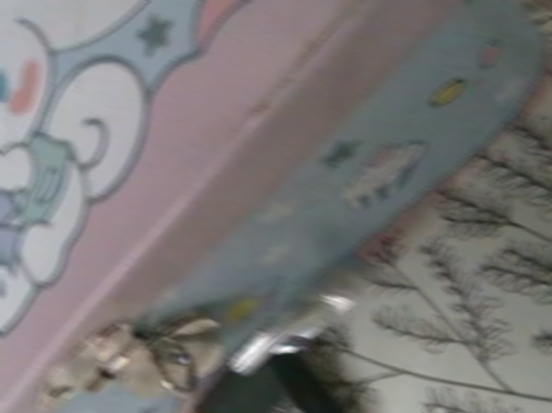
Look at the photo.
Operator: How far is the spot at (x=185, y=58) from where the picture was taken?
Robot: ~8.5 centimeters
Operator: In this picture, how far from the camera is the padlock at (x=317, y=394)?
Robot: ~14.6 centimeters
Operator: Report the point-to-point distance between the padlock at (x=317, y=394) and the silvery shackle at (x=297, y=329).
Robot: ~1.5 centimeters
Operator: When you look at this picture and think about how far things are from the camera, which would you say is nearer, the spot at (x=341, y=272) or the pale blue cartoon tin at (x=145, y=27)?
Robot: the pale blue cartoon tin at (x=145, y=27)
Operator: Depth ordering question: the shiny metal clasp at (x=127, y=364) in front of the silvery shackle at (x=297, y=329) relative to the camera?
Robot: yes
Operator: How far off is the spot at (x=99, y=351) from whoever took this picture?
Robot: ~9.9 centimeters
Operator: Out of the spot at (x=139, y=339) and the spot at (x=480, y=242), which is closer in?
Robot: the spot at (x=139, y=339)
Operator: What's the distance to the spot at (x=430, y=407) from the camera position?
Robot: ~13.7 centimeters
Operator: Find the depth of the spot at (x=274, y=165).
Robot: ~9.0 centimeters
